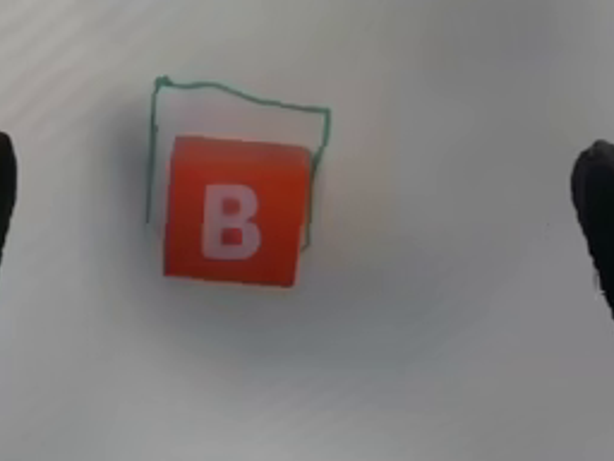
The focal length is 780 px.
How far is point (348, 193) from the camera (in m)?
0.183
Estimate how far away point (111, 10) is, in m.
0.167
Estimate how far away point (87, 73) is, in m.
0.172
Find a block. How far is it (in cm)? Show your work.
Location: (238, 181)
Endpoints: (230, 282), (243, 143)
Size in pixels = √((243 − 230)² + (282 − 143)²) = 140 px
Real size ≈ 3.1 cm
Distance from the camera = focal length × real size / size in pixels = 780 × 3.1 / 140 = 17.3 cm
